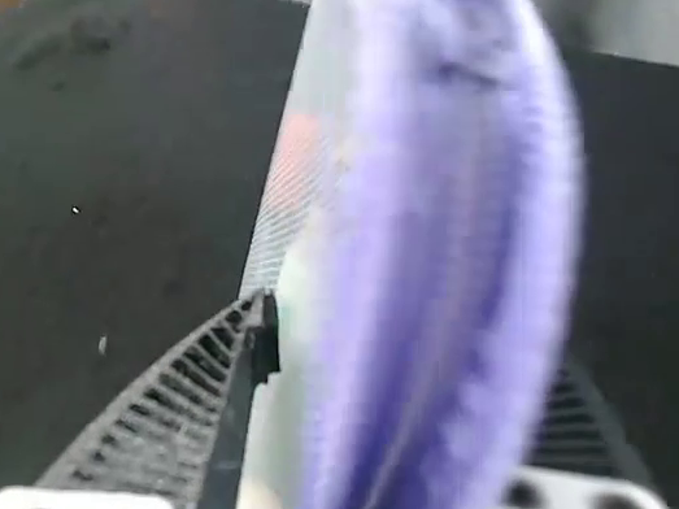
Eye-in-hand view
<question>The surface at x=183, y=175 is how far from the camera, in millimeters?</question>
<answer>Close to 362 mm.</answer>
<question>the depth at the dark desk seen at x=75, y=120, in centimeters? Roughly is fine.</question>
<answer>The camera is 42 cm from the dark desk seen at x=75, y=120.</answer>
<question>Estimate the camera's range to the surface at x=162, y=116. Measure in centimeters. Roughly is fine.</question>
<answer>40 cm, roughly.</answer>
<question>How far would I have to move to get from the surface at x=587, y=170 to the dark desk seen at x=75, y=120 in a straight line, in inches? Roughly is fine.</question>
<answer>It's about 13 in.</answer>
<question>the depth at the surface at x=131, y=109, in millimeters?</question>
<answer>Estimated at 414 mm.</answer>
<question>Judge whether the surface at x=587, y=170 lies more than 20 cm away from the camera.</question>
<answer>yep</answer>
